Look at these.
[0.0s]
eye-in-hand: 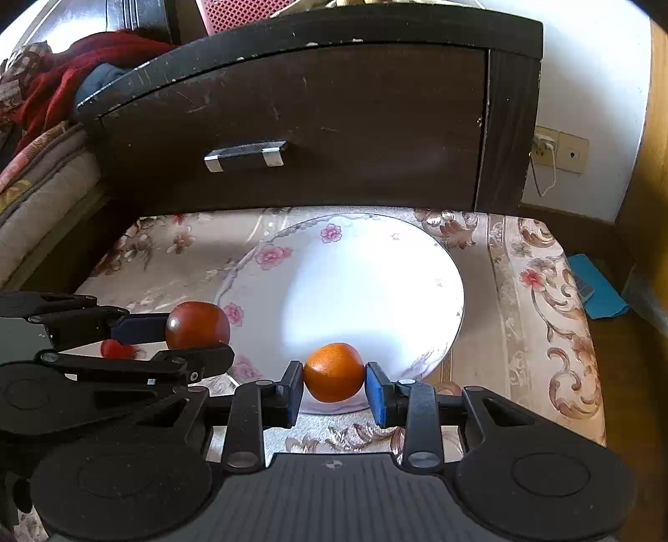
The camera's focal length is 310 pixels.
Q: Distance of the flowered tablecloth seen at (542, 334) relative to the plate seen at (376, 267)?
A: 14.9 cm
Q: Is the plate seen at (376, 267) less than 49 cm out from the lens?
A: yes
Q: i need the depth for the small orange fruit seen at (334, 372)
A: 13.4 cm
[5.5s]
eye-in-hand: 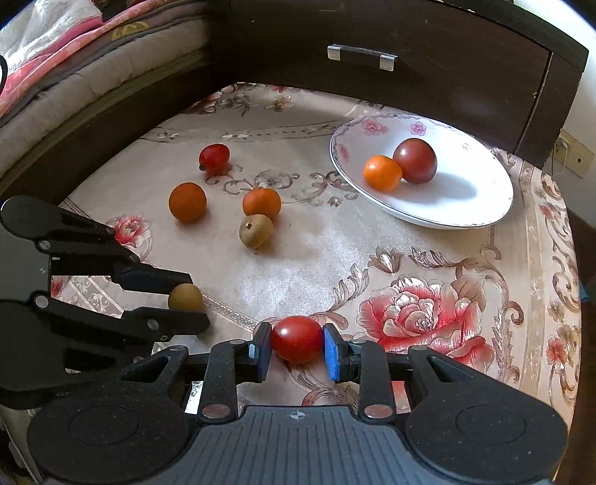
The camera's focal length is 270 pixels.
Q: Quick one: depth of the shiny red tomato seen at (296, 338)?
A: 13.7 cm
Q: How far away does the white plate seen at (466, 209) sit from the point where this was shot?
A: 21.9 cm
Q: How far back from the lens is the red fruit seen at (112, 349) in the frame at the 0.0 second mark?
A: 22.8 cm
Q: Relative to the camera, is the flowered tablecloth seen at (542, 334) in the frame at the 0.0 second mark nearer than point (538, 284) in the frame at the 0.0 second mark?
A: yes
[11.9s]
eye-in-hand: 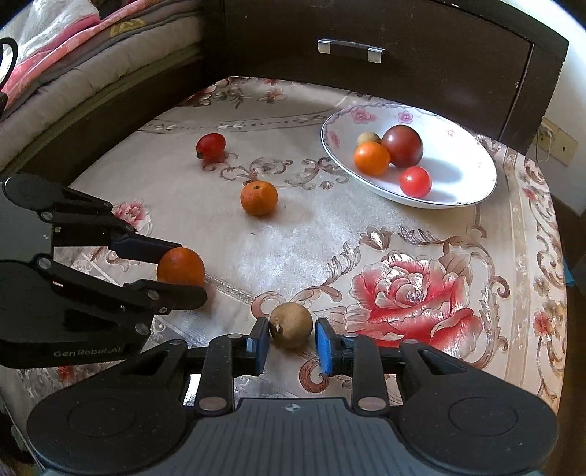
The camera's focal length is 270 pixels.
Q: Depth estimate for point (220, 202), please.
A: 24.4 cm
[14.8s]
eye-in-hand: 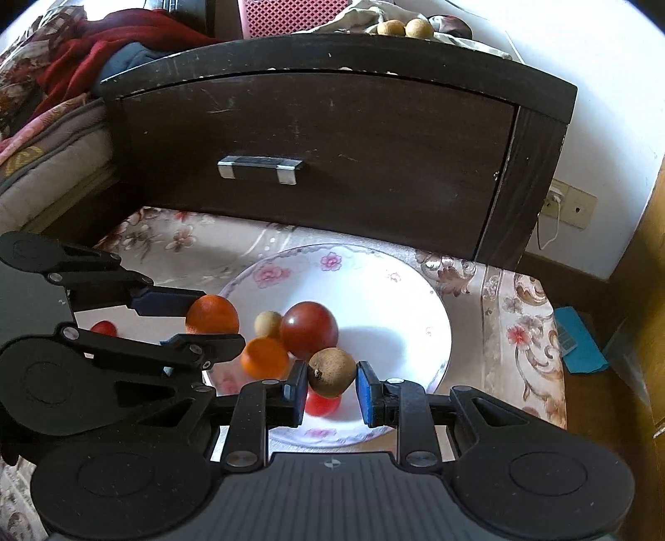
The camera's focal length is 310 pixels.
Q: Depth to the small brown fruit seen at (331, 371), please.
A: 13.2 cm
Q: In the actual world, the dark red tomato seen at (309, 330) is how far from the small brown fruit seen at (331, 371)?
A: 7.8 cm
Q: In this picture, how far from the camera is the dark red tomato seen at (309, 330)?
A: 20.8 cm
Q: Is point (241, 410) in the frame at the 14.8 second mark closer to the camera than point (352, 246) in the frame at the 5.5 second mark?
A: yes
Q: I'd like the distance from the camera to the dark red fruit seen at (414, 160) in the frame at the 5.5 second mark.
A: 21.8 cm
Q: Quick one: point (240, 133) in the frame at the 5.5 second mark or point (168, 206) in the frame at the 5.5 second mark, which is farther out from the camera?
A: point (240, 133) in the frame at the 5.5 second mark
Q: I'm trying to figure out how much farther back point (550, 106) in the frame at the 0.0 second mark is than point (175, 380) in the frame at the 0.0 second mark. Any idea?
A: 32.4 cm
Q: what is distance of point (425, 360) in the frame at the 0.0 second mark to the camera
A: 17.6 cm
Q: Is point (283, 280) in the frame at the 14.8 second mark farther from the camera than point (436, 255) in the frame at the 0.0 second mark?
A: yes
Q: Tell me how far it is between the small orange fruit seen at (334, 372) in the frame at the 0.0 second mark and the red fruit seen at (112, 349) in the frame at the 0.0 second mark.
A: 22.7 cm
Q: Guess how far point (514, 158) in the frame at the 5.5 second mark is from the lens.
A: 25.8 cm
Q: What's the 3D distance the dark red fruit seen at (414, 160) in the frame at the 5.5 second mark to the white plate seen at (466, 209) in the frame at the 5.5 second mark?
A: 6.6 cm
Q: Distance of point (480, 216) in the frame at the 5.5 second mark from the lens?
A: 19.7 cm
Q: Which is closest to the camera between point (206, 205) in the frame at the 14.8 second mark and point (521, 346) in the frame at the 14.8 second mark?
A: point (521, 346) in the frame at the 14.8 second mark
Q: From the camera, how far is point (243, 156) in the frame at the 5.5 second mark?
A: 29.2 cm
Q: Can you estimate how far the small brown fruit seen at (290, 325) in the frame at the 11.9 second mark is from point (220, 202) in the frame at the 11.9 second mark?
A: 15.5 cm
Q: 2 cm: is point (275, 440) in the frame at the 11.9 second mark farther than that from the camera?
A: yes
